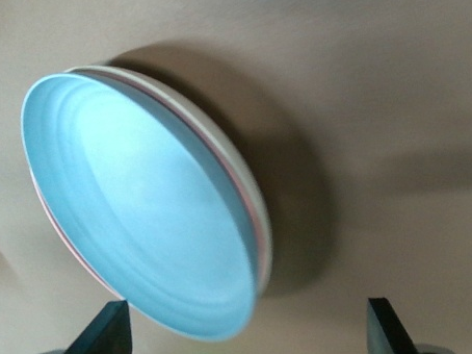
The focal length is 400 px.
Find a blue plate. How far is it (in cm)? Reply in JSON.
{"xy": [136, 192], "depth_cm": 29.6}
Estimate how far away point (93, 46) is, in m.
0.263
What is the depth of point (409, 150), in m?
0.192
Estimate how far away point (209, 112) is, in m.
0.239
